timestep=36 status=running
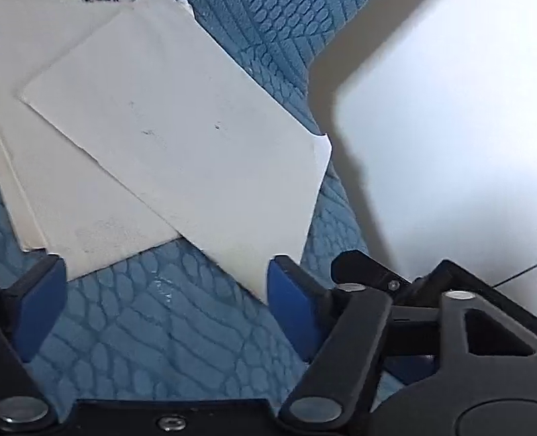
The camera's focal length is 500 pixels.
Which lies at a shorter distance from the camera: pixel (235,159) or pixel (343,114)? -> Pixel (235,159).
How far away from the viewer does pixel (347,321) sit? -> 9.3 cm.
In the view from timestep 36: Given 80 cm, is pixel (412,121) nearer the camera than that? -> Yes.
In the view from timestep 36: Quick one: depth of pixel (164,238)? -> 26.7 cm.
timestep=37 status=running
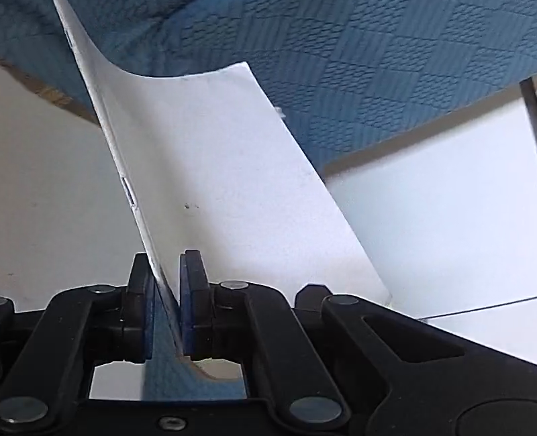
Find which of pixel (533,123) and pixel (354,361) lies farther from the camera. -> Pixel (533,123).
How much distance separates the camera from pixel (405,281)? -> 77.1 cm.
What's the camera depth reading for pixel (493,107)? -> 74.6 cm.
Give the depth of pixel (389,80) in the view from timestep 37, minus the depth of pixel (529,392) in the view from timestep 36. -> 55.0 cm.
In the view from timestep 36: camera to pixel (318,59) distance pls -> 55.8 cm.
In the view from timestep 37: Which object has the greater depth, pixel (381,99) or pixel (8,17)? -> Pixel (381,99).
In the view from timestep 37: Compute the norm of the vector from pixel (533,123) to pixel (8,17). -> 72.8 cm.
